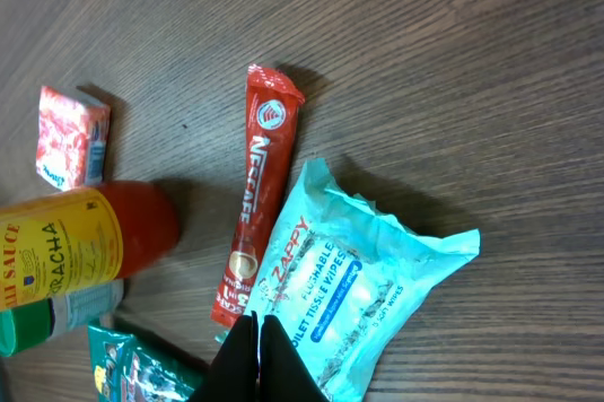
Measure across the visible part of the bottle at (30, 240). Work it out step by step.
Real size ~ 4.8 cm
Edges: (21, 204), (45, 297)
Apparent size = sqrt((45 - 21)**2 + (297 - 204)**2) = 96 px
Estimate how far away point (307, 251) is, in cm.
15.5
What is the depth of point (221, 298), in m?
0.221
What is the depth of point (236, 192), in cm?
21.7
